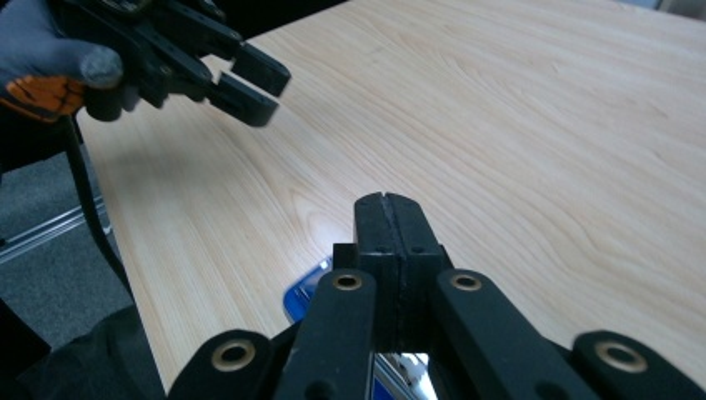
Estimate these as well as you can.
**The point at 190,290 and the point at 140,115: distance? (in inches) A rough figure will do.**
about 9 in

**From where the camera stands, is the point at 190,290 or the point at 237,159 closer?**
the point at 190,290

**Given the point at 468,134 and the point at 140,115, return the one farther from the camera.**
the point at 140,115

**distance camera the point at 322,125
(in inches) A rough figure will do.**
about 13 in

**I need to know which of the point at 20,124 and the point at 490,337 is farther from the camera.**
the point at 20,124

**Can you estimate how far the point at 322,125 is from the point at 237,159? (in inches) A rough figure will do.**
about 3 in

